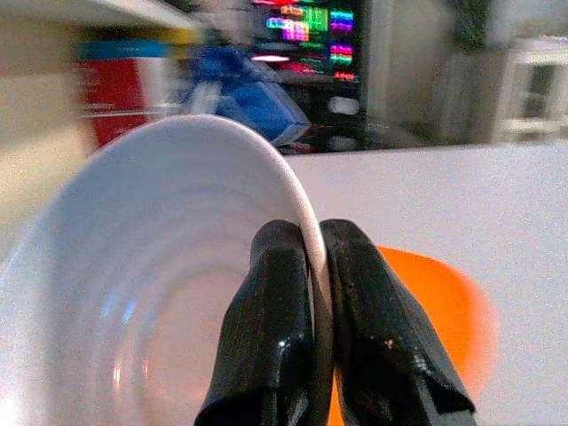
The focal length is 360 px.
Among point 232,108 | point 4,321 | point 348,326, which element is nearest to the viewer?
point 348,326

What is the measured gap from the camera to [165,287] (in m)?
0.151

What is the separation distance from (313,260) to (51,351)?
126 millimetres

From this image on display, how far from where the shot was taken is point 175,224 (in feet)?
0.488

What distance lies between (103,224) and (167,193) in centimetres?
3.1

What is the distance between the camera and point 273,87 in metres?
0.899

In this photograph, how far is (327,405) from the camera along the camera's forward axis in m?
0.066

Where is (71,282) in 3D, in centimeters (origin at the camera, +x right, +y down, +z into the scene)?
(-8.8, 3.1, 14.7)

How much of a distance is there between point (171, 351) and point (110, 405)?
29mm

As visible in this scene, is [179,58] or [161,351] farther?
[179,58]

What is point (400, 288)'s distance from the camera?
6.5 centimetres

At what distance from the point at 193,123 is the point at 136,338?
0.301 ft

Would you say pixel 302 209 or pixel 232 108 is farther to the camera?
pixel 232 108

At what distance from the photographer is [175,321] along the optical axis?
145 millimetres

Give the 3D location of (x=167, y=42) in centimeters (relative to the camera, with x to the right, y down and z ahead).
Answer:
(-28.1, -39.5, 85.3)

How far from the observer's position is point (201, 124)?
11.8 cm

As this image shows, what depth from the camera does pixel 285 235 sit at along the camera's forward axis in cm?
8.1

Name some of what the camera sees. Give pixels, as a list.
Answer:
- orange plate [425, 311]
